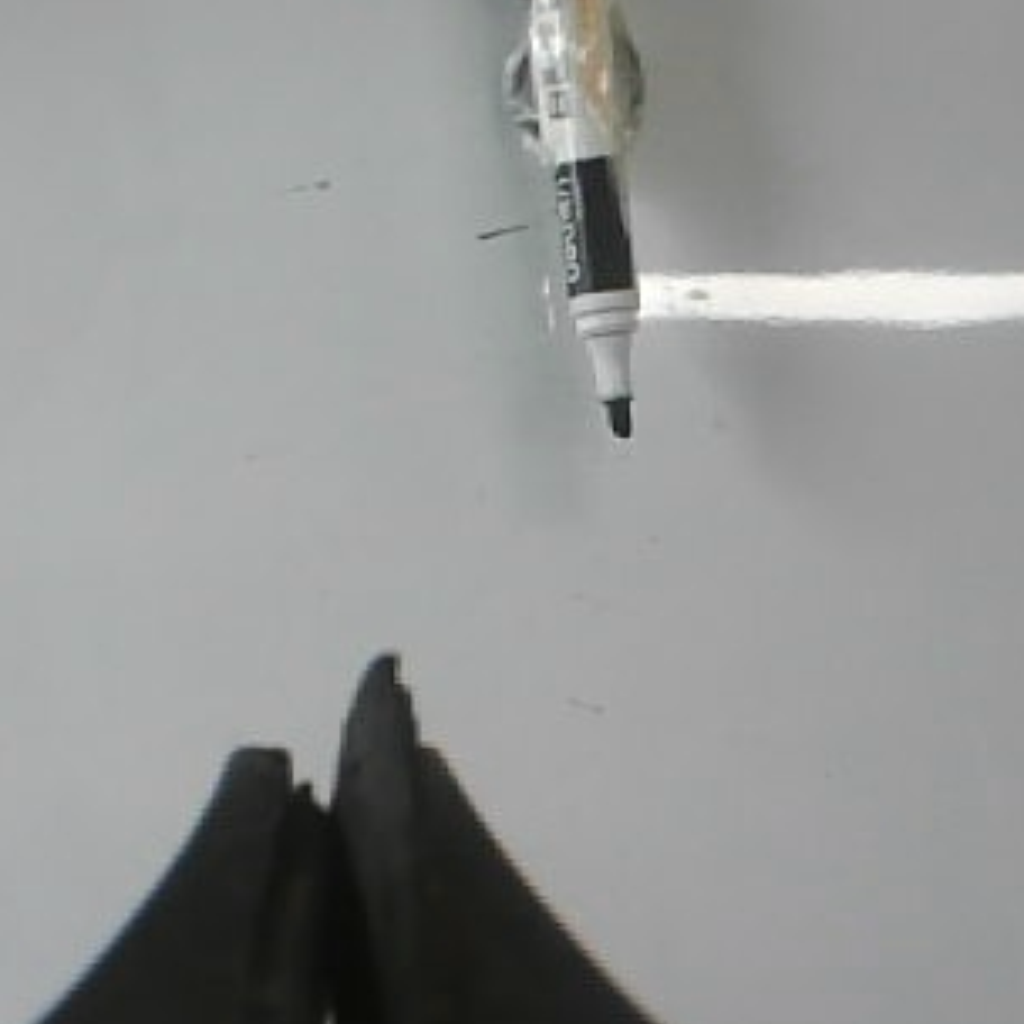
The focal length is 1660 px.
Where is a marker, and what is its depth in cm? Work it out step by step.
Location: (584, 72)
Endpoints: (538, 118), (634, 102)
Size in the image = √((634 − 538)² + (118 − 102)²) = 97 px
Real size ≈ 2.1 cm
Distance = focal length × real size / size in the image = 1660 × 2.1 / 97 = 35.9 cm
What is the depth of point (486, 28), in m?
0.372
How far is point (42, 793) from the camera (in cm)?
38.5
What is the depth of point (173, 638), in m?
0.381
